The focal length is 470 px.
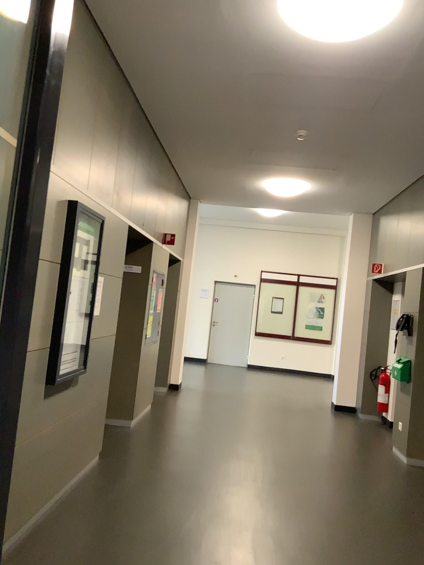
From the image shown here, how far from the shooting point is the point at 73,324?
3074mm

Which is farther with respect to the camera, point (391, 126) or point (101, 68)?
point (391, 126)

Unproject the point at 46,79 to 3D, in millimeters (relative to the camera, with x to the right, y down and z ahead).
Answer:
(-440, -532, 1244)

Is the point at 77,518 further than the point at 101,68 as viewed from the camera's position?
No

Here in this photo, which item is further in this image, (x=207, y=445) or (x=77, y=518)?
(x=207, y=445)

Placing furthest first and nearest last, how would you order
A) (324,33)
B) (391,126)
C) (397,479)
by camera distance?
(397,479) > (391,126) > (324,33)

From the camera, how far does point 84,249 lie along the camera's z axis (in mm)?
3137

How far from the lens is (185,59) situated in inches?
128

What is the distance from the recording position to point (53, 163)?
266 centimetres

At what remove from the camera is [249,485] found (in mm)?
3814

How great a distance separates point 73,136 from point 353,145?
2.75 metres

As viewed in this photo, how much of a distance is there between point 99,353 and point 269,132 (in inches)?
97.8

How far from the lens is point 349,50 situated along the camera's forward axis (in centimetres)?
292

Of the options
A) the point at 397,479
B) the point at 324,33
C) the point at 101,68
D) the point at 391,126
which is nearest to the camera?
the point at 324,33

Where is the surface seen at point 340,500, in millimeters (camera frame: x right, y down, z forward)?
(998, 1729, 3697)

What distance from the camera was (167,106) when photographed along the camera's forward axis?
403cm

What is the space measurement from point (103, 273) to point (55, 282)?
874 millimetres

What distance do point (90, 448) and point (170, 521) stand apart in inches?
38.0

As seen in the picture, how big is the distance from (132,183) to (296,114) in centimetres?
153

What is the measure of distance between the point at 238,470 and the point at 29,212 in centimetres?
351

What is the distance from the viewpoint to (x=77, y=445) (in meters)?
3.41

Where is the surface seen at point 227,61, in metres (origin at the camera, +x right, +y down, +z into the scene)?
(0.10, -1.50, 3.21)

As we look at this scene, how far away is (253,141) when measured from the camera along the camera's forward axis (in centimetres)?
462
